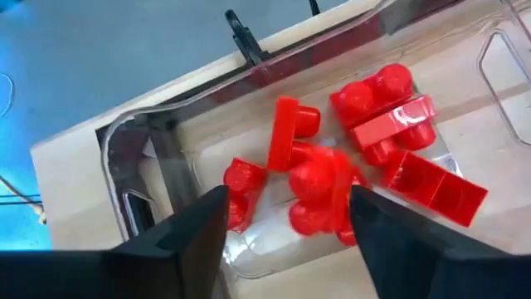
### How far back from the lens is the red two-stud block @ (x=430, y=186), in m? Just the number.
0.199

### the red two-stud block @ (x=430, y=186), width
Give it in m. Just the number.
0.031

